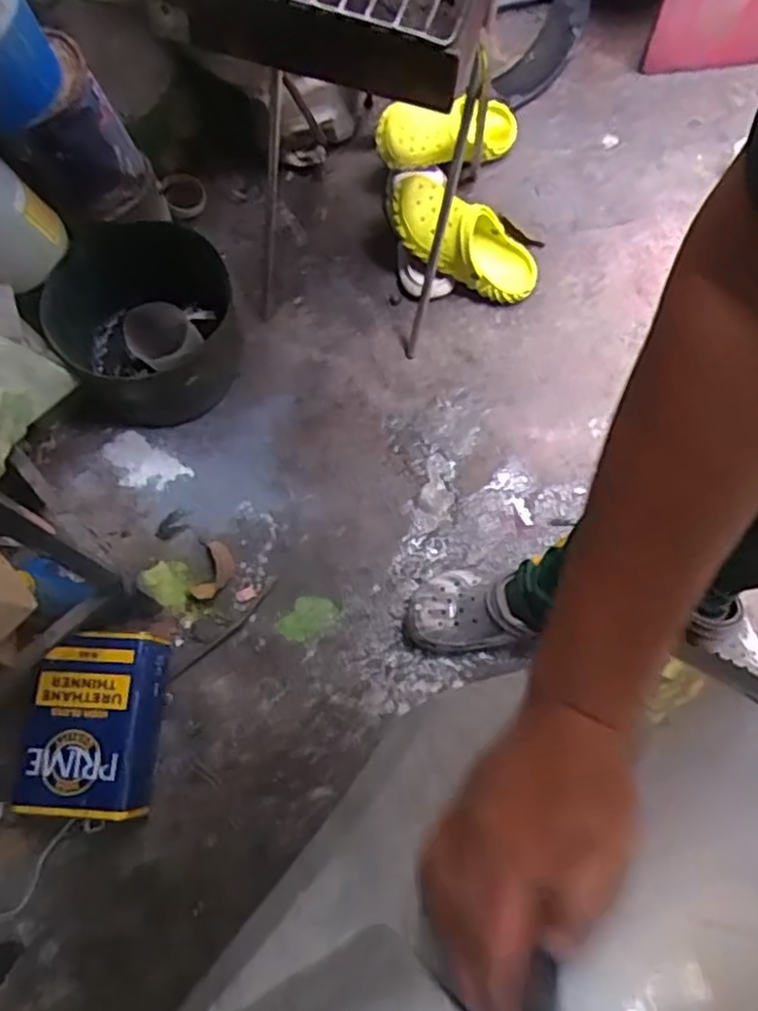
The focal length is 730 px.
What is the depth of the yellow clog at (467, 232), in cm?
129.0
